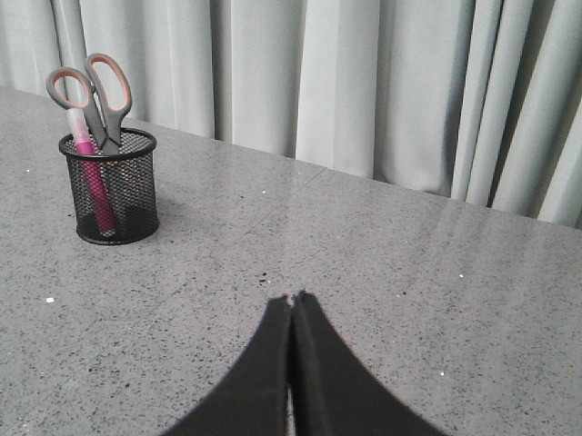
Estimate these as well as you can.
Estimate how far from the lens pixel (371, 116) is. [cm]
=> 65.9cm
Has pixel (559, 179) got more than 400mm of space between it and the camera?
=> Yes
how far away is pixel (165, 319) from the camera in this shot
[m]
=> 0.363m
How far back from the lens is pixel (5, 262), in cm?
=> 41.2cm
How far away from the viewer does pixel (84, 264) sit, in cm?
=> 41.8cm
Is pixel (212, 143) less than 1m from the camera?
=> Yes
